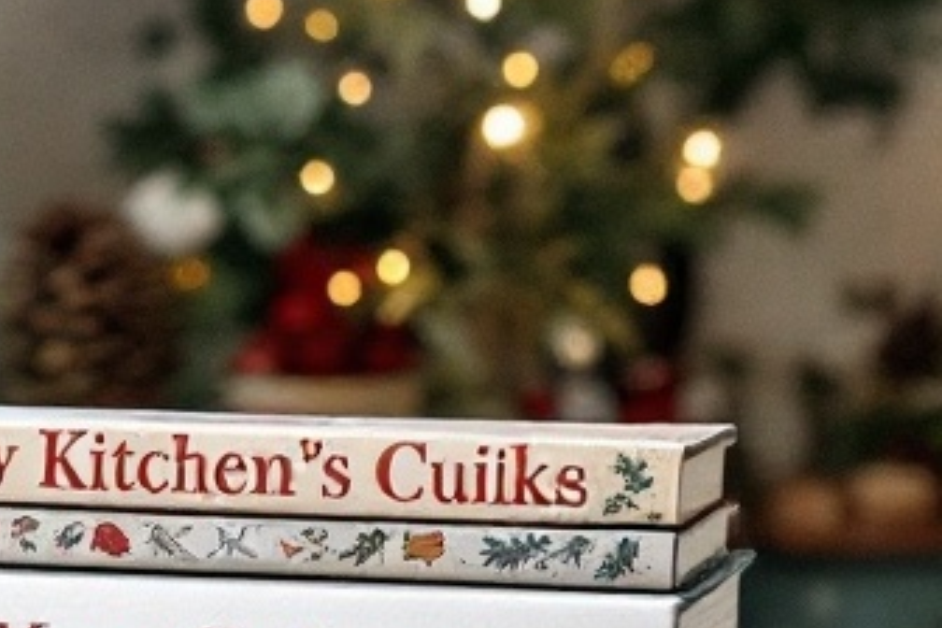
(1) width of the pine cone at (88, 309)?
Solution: 0.07 m
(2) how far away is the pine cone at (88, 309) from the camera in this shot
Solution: 1.92 m, roughly.
